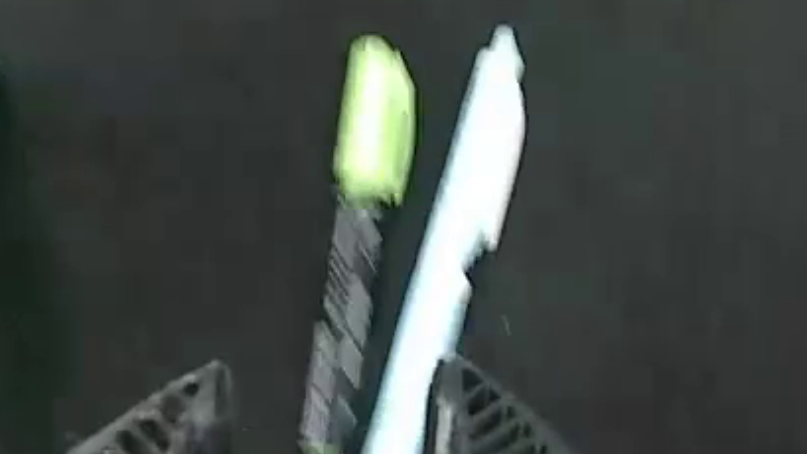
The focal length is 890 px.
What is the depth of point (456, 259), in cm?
23.5
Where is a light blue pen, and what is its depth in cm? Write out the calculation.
Location: (456, 261)
Endpoints: (413, 272), (470, 289)
Apparent size = √((470 - 413)² + (289 - 272)²) = 59 px
True size ≈ 1.6 cm
Depth = focal length × true size / apparent size = 890 × 1.6 / 59 = 24.1 cm
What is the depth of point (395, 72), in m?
0.244
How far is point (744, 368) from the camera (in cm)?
23.6
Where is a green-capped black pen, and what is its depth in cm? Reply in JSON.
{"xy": [354, 241], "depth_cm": 23.4}
